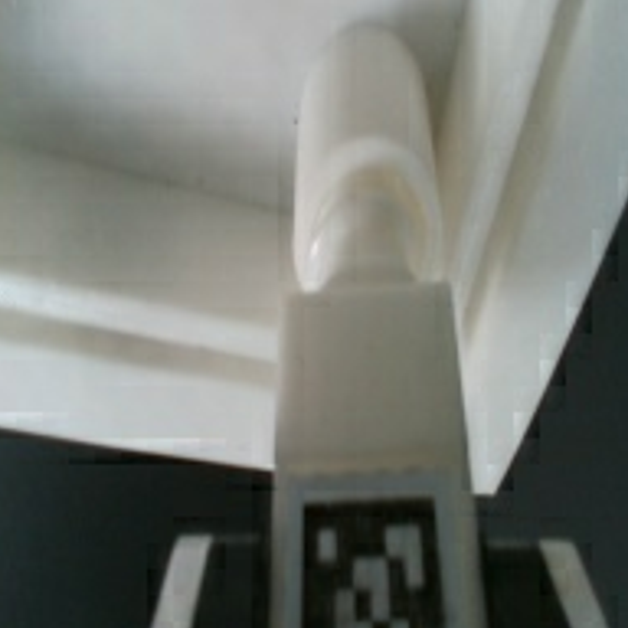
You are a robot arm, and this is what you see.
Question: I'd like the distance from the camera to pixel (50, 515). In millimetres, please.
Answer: ~211 mm

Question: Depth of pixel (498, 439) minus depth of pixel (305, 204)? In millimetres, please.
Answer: ~48 mm

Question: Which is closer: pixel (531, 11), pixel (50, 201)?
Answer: pixel (531, 11)

